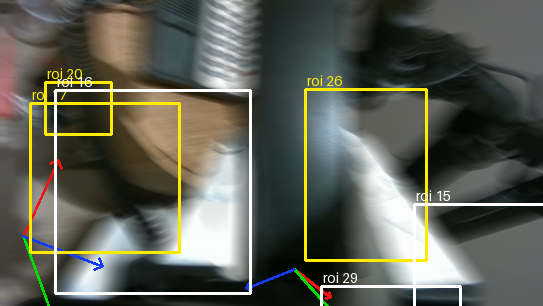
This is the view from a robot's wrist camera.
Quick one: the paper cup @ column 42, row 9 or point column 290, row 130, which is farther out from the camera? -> The paper cup @ column 42, row 9
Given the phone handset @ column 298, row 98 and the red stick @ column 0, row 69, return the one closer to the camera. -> The phone handset
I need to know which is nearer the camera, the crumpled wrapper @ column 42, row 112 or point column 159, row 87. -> Point column 159, row 87
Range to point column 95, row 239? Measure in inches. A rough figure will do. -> 24in
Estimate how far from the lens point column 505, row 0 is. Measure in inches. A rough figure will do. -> 30in
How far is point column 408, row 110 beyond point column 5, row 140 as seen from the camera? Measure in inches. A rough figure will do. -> 8in
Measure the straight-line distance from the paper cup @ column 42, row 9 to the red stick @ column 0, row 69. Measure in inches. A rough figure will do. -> 8in
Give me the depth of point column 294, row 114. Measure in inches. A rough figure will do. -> 4in
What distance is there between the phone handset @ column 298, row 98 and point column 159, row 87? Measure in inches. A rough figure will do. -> 12in
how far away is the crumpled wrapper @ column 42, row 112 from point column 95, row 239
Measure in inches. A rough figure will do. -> 16in
